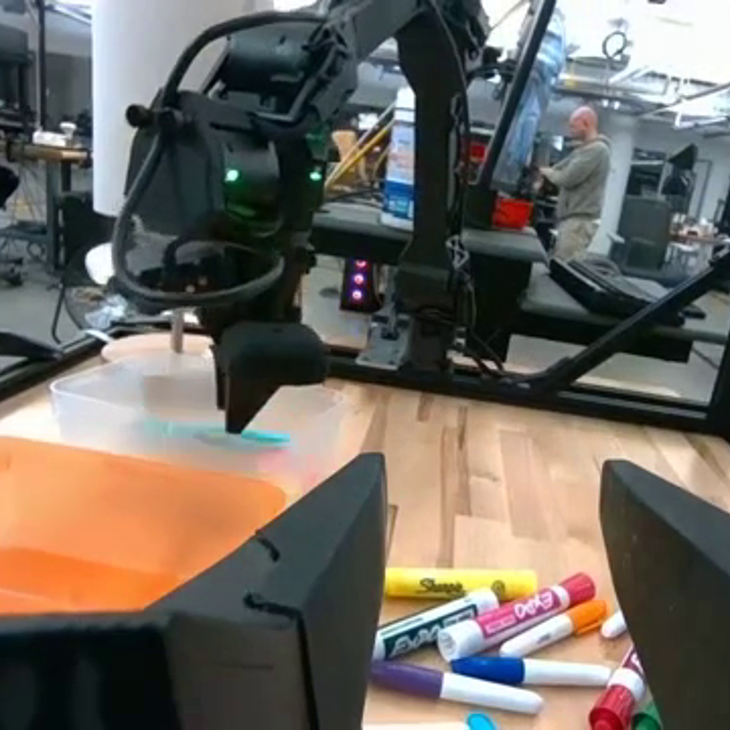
- Rotate the picture 270 degrees clockwise. Does the yellow marker @ <410, 580> end up below or above the white-capped orange marker @ <582, 617>?
- below
- If the white-capped orange marker @ <582, 617> were knocked straight sideways toward the farther of the photo's left and right edges, which edge would it head for, right or left?
- left
- If I pad the canvas so the orange bin @ <19, 526> ends up centred, which side needs the extra padding, left or right?
- left
